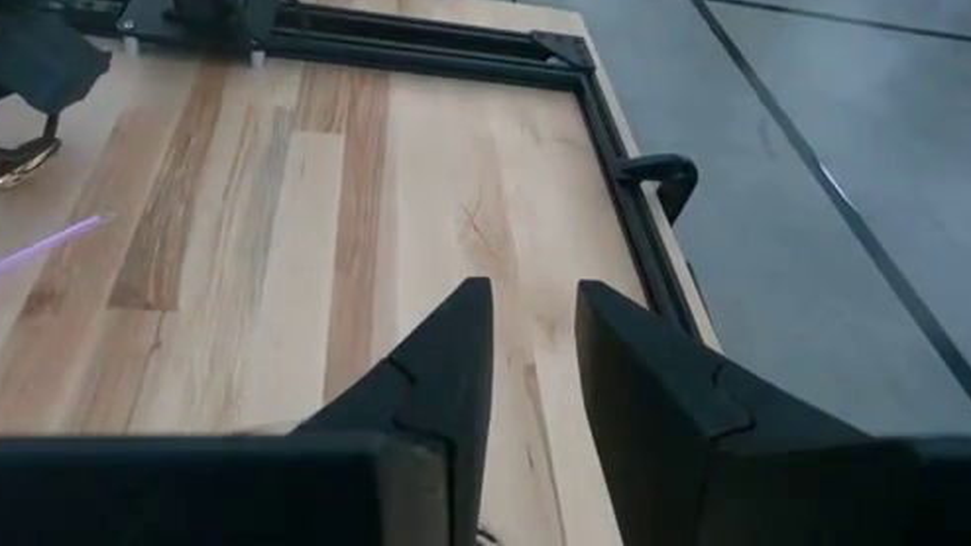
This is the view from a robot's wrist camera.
Is the gap between the fingertips and the thin pink stick smaller than 70 cm? True or false? -> true
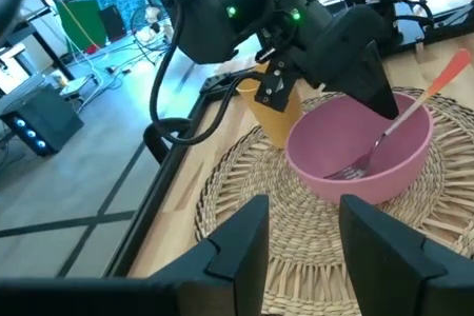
Is the gap between the fingertips and the orange handle seen at (460, 59) smaller than 10 cm? True or false? -> false
